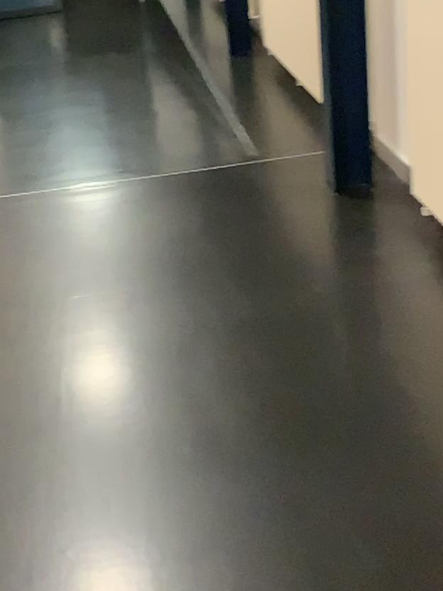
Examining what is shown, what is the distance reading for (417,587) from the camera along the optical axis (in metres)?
2.20

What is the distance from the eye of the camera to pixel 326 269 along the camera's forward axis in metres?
3.75

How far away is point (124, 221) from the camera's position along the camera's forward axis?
4388 mm

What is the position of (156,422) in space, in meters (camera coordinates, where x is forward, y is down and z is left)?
(2.88, 0.33, 0.17)

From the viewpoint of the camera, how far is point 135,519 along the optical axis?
2493mm

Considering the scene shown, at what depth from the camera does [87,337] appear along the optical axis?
3.39 m

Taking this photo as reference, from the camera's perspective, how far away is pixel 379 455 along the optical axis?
2.65 meters

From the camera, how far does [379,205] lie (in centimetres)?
433

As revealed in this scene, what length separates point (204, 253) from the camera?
13.1 ft

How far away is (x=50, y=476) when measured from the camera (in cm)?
269
